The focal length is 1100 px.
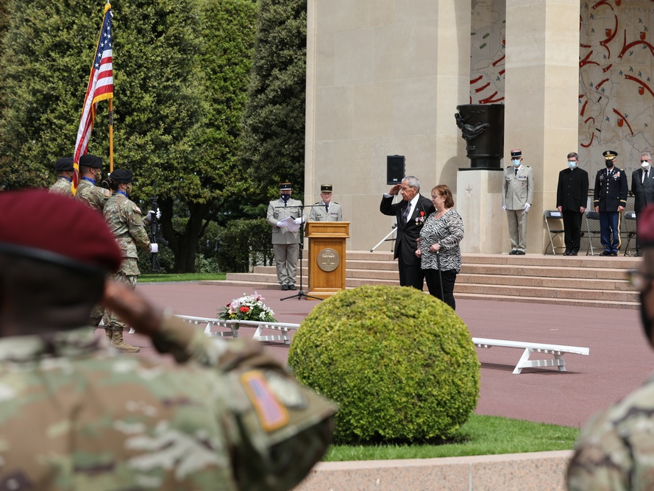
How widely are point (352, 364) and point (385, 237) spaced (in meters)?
22.4

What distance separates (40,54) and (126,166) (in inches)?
168

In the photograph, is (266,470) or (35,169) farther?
(35,169)

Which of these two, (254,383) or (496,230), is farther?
(496,230)

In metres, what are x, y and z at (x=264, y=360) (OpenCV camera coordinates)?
(-0.13, 0.23, 2.24)

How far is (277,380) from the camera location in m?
2.22

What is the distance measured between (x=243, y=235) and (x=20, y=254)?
35623 millimetres

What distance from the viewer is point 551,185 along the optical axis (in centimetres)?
2489

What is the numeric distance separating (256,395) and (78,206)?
1.61 feet

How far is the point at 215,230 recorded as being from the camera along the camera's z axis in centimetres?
4689

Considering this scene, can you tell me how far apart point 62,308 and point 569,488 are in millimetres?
1023

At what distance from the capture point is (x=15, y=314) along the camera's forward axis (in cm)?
199

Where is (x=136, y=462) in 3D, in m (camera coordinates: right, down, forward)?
(-0.33, 0.38, 1.93)

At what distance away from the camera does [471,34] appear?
31040mm

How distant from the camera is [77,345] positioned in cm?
200

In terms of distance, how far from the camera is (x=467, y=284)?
2246 cm

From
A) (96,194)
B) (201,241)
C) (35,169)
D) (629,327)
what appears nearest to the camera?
(96,194)

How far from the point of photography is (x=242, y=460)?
2117 millimetres

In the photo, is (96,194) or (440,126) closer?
(96,194)

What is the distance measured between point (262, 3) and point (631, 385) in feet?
102

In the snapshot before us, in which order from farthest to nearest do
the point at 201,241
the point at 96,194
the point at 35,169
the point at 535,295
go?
the point at 201,241, the point at 35,169, the point at 535,295, the point at 96,194

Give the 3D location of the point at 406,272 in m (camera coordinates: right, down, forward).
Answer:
(1.01, 0.35, 14.08)

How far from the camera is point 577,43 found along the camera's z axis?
2504 cm
